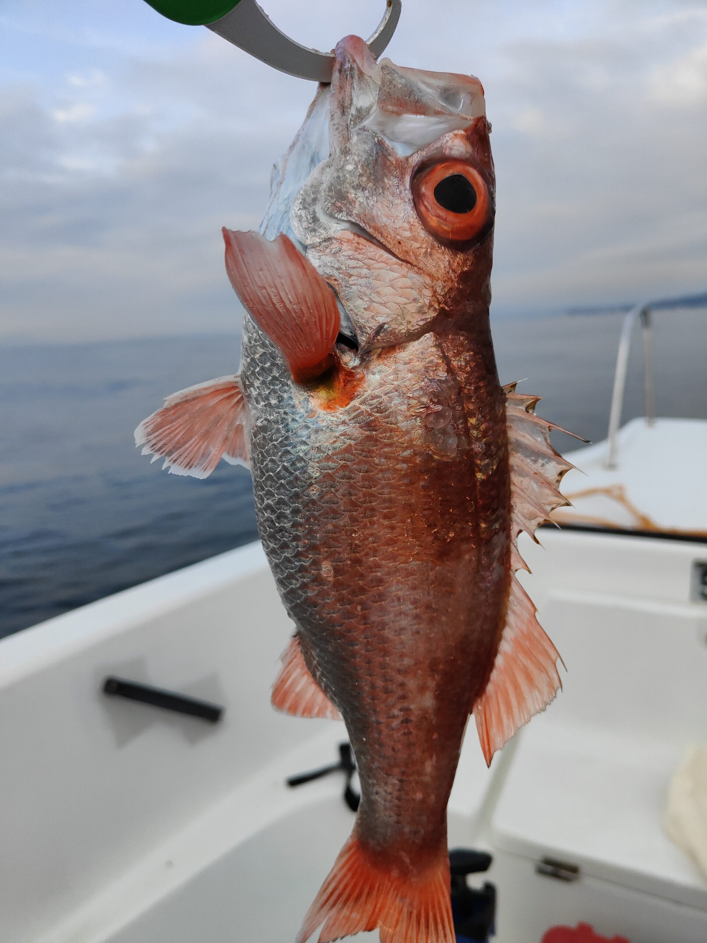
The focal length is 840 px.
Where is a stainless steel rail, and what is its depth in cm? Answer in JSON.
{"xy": [621, 377], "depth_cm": 147.3}
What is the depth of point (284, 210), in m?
0.399
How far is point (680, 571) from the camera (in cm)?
113.5
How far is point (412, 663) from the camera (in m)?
0.405
